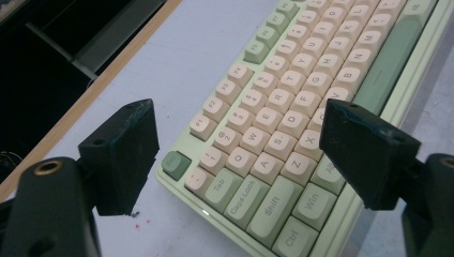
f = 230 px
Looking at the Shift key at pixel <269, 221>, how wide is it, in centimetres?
1.7 centimetres
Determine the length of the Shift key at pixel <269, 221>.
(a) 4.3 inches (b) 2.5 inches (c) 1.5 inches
(c) 1.5 inches
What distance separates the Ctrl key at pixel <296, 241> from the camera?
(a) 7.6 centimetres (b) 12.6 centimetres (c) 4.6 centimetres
(b) 12.6 centimetres
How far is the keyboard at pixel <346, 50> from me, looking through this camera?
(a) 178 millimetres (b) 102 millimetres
(a) 178 millimetres
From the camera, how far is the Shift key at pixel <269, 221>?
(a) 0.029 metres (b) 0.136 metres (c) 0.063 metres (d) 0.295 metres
(b) 0.136 metres
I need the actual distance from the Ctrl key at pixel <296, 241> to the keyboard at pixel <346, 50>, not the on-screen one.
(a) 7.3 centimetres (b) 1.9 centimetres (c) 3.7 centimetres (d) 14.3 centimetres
(d) 14.3 centimetres
